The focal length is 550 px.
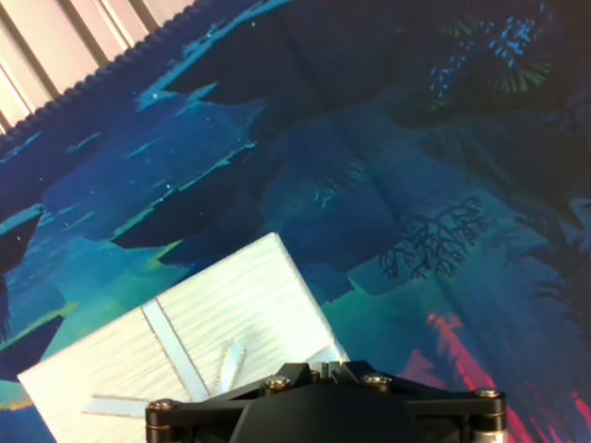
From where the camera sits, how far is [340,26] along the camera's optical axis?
0.367 m

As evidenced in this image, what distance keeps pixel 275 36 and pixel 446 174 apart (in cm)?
14.6

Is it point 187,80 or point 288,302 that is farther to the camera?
point 187,80

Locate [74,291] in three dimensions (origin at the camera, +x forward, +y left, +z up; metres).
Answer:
(0.389, 0.150, -0.047)

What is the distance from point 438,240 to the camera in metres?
0.372

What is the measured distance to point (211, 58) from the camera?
374 millimetres

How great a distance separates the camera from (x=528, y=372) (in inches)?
14.70

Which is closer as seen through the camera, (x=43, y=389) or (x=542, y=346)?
(x=43, y=389)

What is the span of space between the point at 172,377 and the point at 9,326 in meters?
0.164

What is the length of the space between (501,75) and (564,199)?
93 millimetres

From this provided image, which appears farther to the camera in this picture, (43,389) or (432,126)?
(432,126)

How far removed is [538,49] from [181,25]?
235 millimetres

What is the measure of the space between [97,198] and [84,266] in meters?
0.047

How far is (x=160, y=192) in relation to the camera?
381mm

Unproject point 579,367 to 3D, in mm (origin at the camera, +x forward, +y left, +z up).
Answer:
(371, -195, -100)

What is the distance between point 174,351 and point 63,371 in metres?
0.059

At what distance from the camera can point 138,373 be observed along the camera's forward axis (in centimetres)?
29.9

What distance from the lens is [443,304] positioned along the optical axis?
1.228 ft

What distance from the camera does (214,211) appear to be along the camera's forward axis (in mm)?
380

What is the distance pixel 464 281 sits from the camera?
1.221ft

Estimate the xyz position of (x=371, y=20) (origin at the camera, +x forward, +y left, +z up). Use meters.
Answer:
(0.366, -0.050, 0.132)
